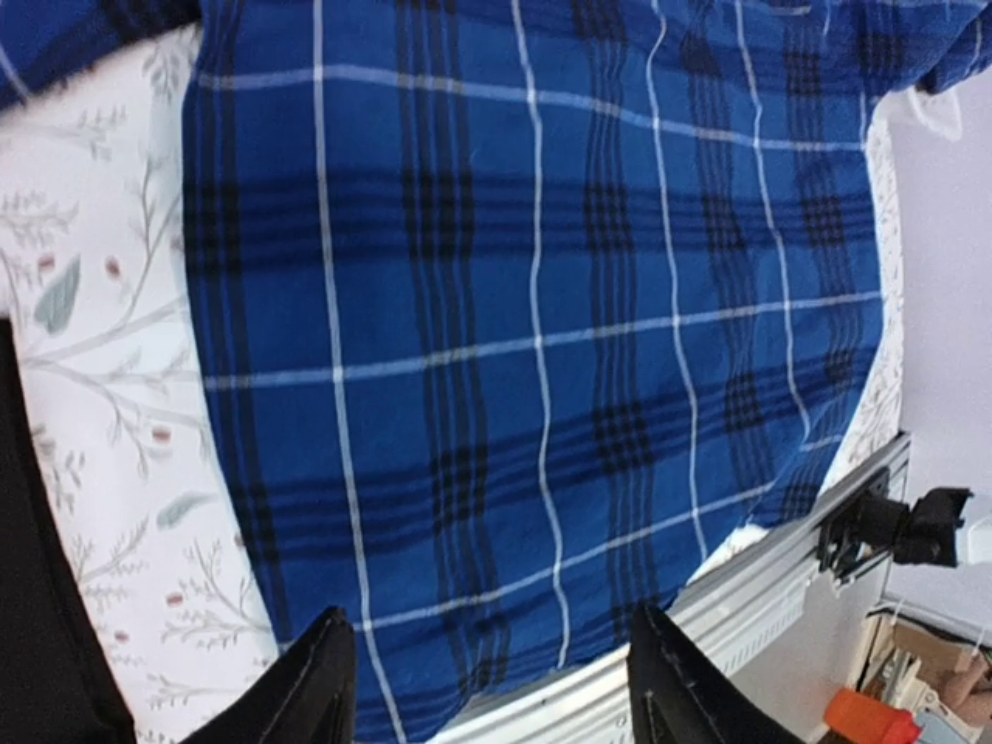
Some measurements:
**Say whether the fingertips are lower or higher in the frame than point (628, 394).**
In the frame, the fingertips appear lower than point (628, 394).

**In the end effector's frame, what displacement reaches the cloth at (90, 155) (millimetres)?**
The hand-frame displacement from the fingertips to the cloth at (90, 155) is 165 mm to the left, 95 mm up and 120 mm forward.

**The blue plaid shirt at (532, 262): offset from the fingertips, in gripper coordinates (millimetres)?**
Using the gripper's own axes, the move from the fingertips to the blue plaid shirt at (532, 262) is 19 mm to the right, 23 mm up and 190 mm forward.

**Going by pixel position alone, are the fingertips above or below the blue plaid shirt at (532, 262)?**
In the image, the fingertips are below the blue plaid shirt at (532, 262).

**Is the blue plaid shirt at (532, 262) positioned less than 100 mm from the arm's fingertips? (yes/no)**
No

